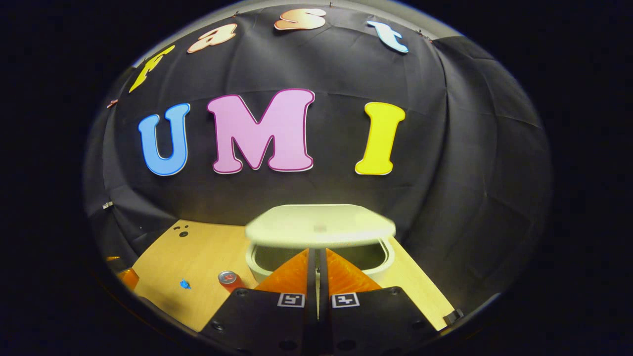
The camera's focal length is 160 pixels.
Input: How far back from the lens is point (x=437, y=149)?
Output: 21 in
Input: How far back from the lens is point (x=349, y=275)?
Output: 4 in
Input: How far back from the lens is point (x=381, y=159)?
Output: 21 in
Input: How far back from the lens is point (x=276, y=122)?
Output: 17 in
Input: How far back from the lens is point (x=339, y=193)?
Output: 23 in
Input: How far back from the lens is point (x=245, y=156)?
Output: 19 in
